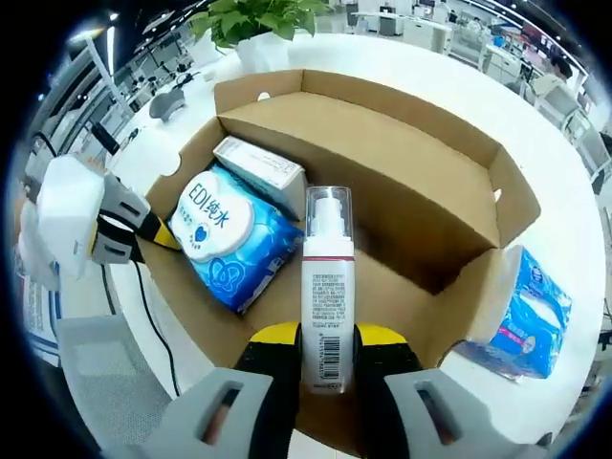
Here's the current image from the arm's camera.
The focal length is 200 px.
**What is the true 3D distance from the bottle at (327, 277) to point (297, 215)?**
4.2 inches.

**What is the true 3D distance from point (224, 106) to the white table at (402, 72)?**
16.9 inches.

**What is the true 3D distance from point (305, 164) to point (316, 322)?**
4.7 inches.

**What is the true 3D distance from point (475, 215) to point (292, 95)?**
10.4 inches.

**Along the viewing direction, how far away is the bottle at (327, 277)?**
3.9 inches.

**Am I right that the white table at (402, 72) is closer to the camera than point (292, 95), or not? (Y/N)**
N.

